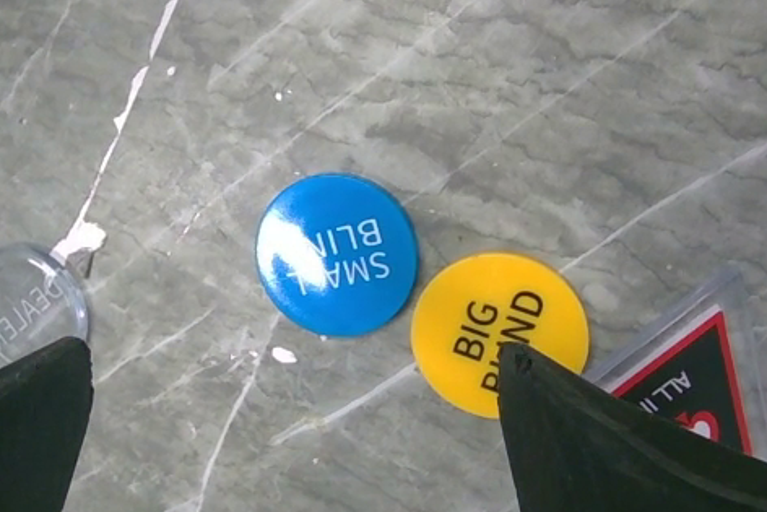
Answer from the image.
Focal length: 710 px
Prompt: Planning a pinch grasp: is the blue disc @ (337, 233) narrower than the 11 centimetres finger gap? Yes or no?
Response: Yes

Prompt: What's the length of the vector from the blue disc @ (337, 233) to the yellow disc @ (499, 301)? (Unit: cm) Number only.
Response: 5.1

Prompt: Camera distance of the yellow disc @ (499, 301)? (Unit: cm) Number only.
Response: 20.0

Prompt: Give the depth of the blue disc @ (337, 233) relative to the camera. (Unit: cm) Number only.
Response: 20.9

